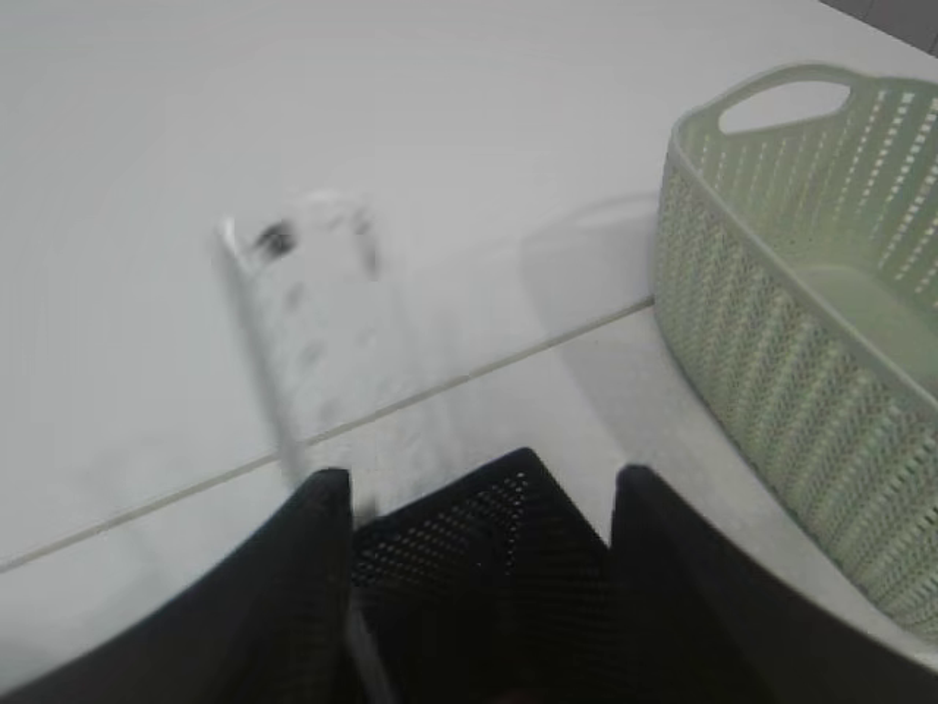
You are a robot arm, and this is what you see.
- To get my fingers lined up with the ruler near (315,343), which way and how far do I move sideways? In mm, please. Use signs: + is right.
= -70
- how far till the fingertips are even with the ruler near (315,343)
In mm, please.
= 188
